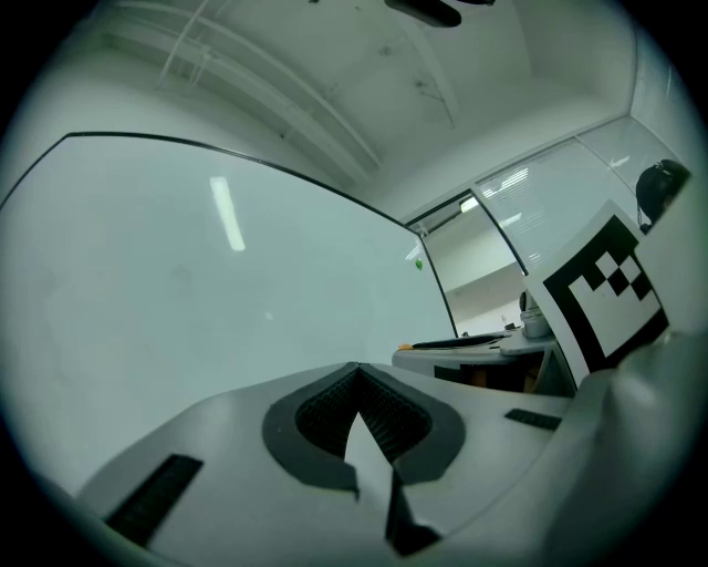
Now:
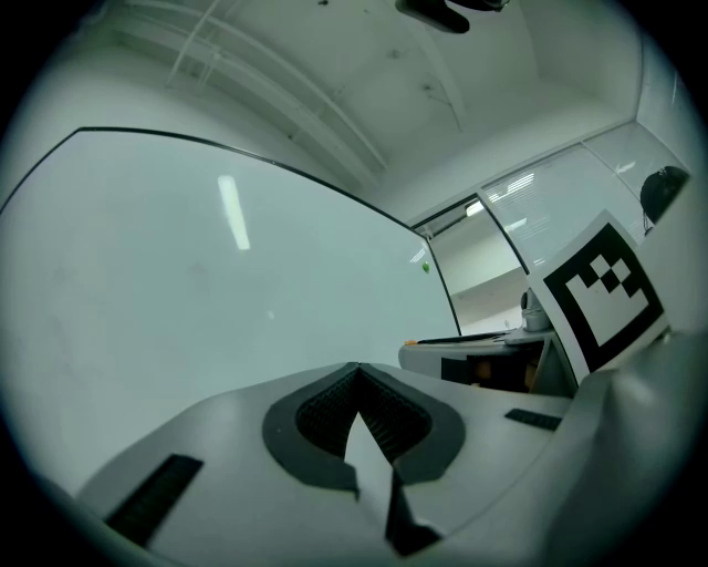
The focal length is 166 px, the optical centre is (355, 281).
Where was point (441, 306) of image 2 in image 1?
[436, 304]
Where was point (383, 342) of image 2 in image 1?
[376, 344]
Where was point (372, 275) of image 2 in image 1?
[366, 273]
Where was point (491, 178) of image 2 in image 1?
[485, 174]
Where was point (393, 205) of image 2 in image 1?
[386, 202]
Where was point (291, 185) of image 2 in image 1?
[283, 185]
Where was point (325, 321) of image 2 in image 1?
[320, 321]
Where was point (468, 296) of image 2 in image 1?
[464, 292]
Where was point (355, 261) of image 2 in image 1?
[349, 260]
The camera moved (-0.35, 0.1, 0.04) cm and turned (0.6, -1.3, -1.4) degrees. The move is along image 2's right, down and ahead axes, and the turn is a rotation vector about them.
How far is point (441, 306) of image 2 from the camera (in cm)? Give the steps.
In image 1: (436, 304)
Lens distortion: small
Corrected for the turn = (436, 304) rotated by (-0.6, 1.3, 1.4) degrees = (440, 308)
Shift in y = 308 - 306 = 2 px, too small to triangulate
Depth: about 44.6 cm
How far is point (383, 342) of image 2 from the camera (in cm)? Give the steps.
In image 1: (376, 344)
Lens distortion: small
Corrected for the turn = (376, 344) rotated by (-0.6, 1.3, 1.4) degrees = (378, 347)
Shift in x = 378 - 383 = -5 px, too small to triangulate
Depth: about 26.9 cm
